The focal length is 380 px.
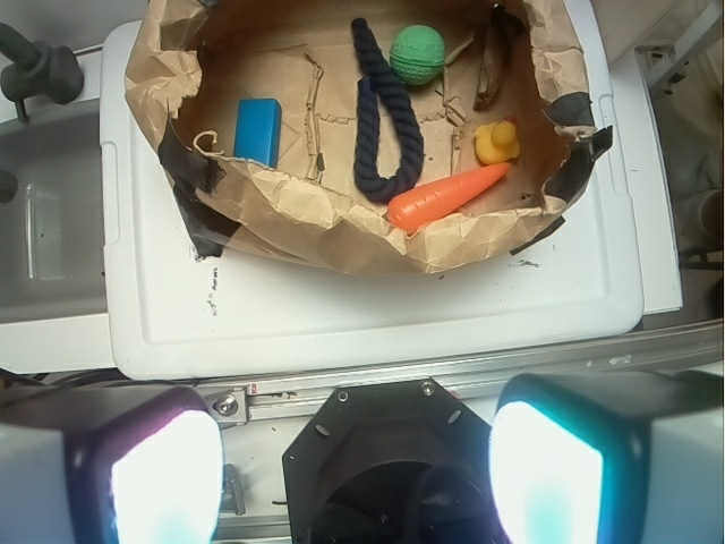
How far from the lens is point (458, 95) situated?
28.4 cm

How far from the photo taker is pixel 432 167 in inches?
11.13

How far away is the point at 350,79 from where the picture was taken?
286mm

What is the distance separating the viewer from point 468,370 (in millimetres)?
278

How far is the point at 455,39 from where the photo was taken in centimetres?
28.1

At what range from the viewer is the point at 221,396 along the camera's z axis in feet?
0.903

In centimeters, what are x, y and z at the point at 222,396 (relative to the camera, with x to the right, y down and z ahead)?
(-9.1, 8.8, 27.5)

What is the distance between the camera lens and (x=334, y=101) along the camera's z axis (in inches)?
11.25

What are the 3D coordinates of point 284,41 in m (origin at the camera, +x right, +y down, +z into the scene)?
(-0.047, -0.185, 0.285)

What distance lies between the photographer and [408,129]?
0.277 metres

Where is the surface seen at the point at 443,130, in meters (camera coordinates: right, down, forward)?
(0.076, -0.113, 0.284)

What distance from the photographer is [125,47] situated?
28.4 cm
